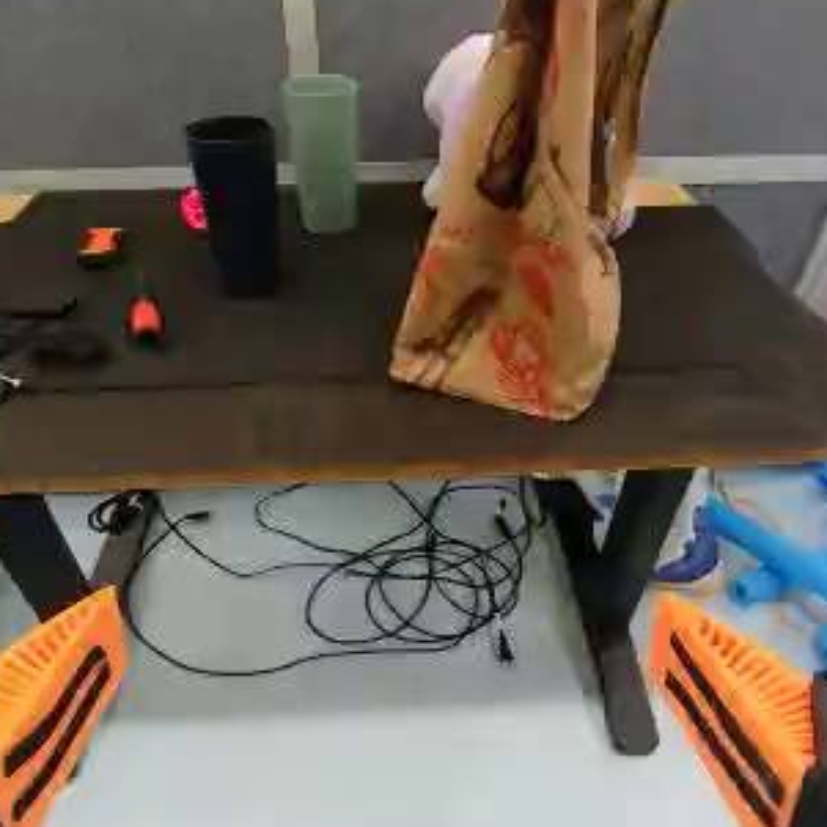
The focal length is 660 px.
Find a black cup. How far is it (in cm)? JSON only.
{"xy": [232, 201], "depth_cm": 66.1}
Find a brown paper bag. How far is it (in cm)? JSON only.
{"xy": [515, 298], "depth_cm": 55.3}
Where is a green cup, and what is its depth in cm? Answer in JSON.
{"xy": [320, 152], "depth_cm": 77.7}
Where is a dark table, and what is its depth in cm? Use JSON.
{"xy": [226, 408], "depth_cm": 60.4}
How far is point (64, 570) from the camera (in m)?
0.989
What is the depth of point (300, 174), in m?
0.813
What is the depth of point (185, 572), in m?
1.277
